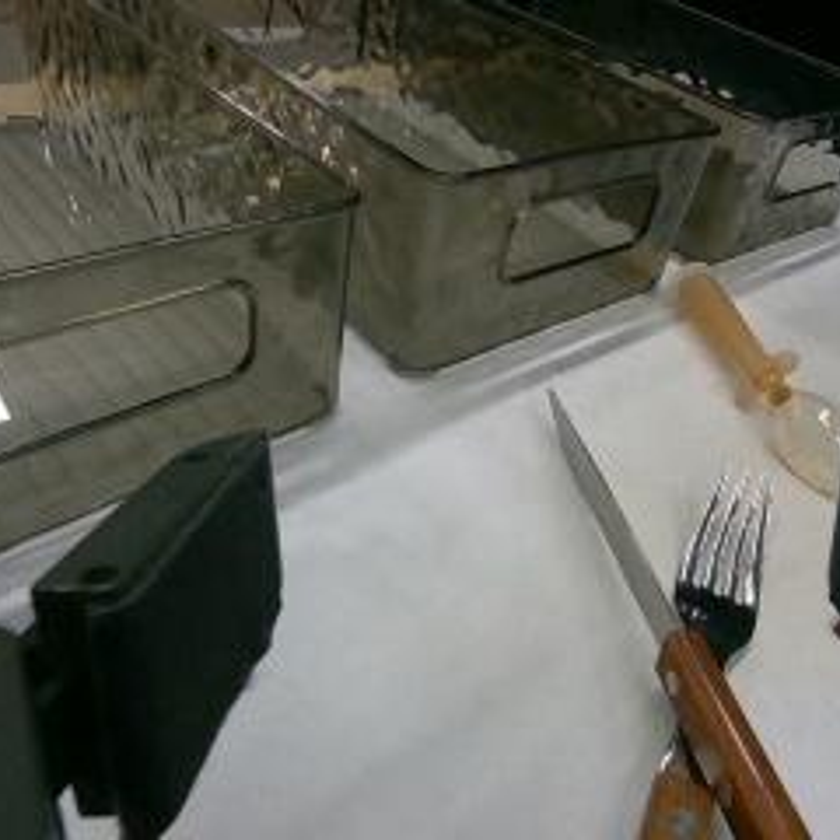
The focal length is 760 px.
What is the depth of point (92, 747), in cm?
6.5
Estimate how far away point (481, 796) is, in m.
0.163
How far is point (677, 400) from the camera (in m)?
0.289
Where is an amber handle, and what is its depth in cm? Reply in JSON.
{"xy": [726, 754], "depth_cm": 15.8}
